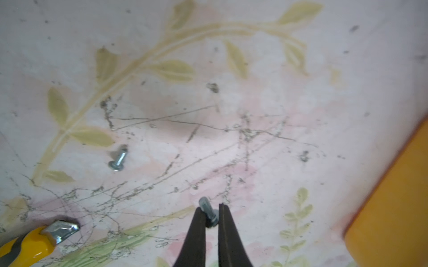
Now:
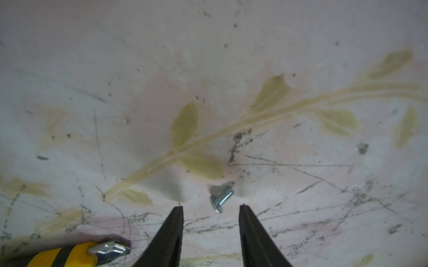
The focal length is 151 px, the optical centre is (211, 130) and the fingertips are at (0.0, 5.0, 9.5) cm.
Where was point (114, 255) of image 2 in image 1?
[64, 232]
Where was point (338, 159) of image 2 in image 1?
[199, 103]
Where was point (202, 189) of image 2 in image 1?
[105, 157]
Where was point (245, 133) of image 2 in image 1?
[107, 100]
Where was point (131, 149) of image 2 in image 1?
[31, 135]
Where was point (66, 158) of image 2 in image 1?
out of view
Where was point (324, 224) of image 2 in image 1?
[233, 167]
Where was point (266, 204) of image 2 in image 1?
[167, 159]
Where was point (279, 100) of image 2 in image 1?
[115, 66]
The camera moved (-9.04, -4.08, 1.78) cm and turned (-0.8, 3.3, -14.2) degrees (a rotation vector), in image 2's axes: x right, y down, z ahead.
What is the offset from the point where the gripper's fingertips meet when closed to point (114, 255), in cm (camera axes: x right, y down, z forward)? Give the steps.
Same point in image 1: (64, 232)
Lens distortion: small
Corrected for the turn = (64, 232) rotated by (0.8, -3.3, 14.2) degrees = (25, 193)
Disparity in x = 25 - 114 = -89 px
Pixels from centre = 25 - 211 = -186 px
Depth = (focal length · move right - pixels from centre · move ahead) / disparity = (151 · (-9.04) - (-186) · 1.78) / (-89) = (-1365.04 - (-331.08)) / (-89) = -1033.96 / (-89) = 11.6 cm
Right of the camera ≈ -7.4 cm
Down from the camera ≈ 9.0 cm
From the fingertips = (right, down, depth) - fingertips = (-7.4, 9.0, 11.6) - (0.0, 5.0, 9.5) = (-7.4, 4.0, 2.1) cm
If I closed now, would that point be between the fingertips? no
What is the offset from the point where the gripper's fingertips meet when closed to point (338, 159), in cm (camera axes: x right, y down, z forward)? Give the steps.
Same point in image 1: (199, 103)
Lens distortion: small
Corrected for the turn = (199, 103) rotated by (0.8, -3.3, 14.2) degrees = (198, 97)
Disparity in x = 198 - 338 = -140 px
Pixels from centre = 198 - 211 = -13 px
Depth = (focal length · move right - pixels from centre · move ahead) / disparity = (151 · (-9.04) - (-13) · 1.78) / (-140) = (-1365.04 - (-23.14)) / (-140) = -1341.9 / (-140) = 9.6 cm
Right of the camera = (x - centre x) · depth / focal length = (338 - 211) · 9.6 / 151 = 8.1 cm
Down from the camera = (y - centre y) · depth / focal length = (159 - 130) · 9.6 / 151 = 1.8 cm
From the fingertips = (right, down, depth) - fingertips = (8.1, 1.8, 9.6) - (0.0, 5.0, 9.5) = (8.1, -3.2, 0.1) cm
If I closed now, would that point be between the fingertips? no
